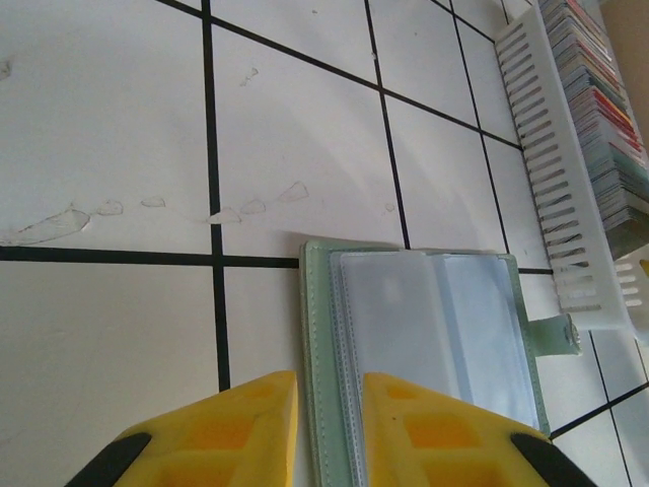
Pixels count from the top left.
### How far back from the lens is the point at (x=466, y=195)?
246 millimeters

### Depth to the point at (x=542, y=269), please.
282 millimeters

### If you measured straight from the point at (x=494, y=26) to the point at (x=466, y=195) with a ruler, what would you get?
201 millimeters

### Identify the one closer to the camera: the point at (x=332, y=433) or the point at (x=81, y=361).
the point at (x=81, y=361)

